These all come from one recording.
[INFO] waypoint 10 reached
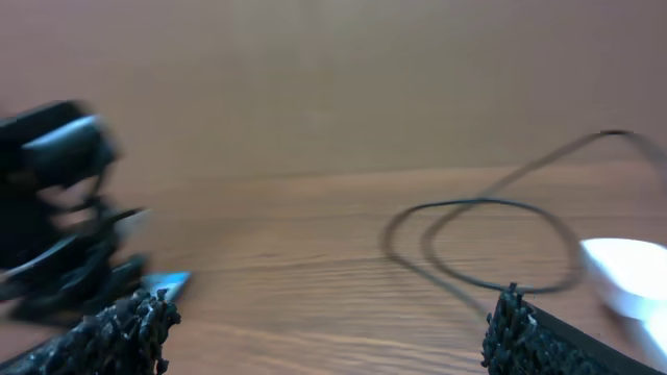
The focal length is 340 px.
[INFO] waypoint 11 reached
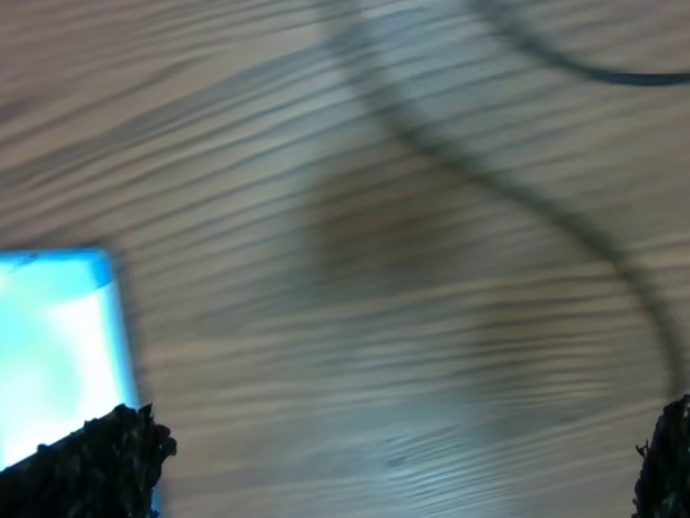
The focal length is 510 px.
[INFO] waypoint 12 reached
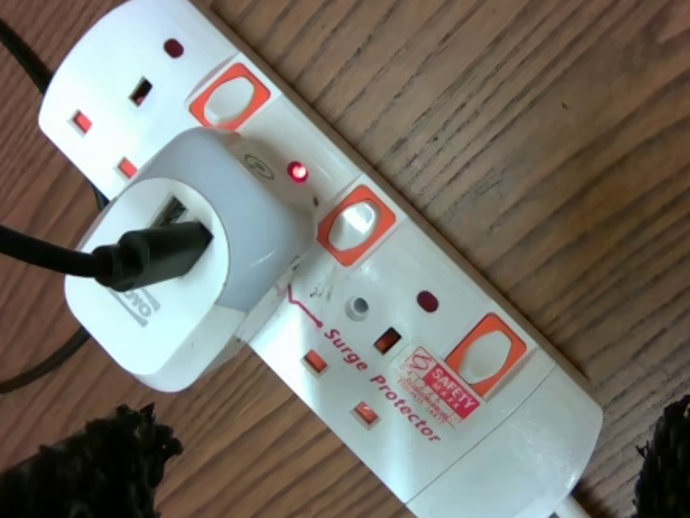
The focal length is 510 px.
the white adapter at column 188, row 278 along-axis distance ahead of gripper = 38mm
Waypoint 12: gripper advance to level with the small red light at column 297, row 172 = 75mm
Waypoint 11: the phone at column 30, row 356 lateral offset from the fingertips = 178mm to the left
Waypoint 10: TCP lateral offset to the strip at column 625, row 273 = 232mm to the right
